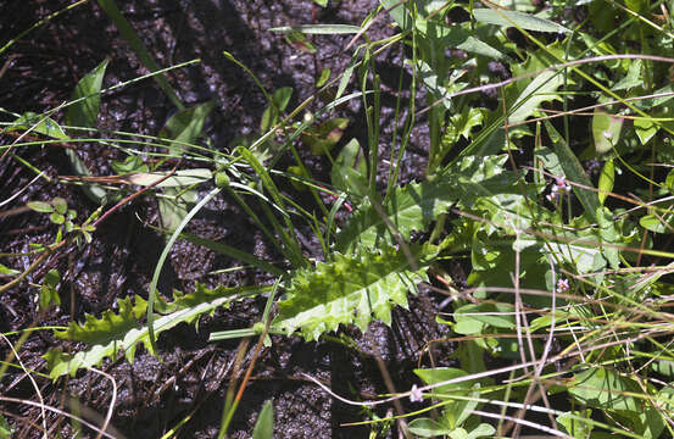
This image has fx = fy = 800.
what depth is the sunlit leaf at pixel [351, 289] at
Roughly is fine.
52 centimetres
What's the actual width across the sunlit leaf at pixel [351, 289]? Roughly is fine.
5 centimetres
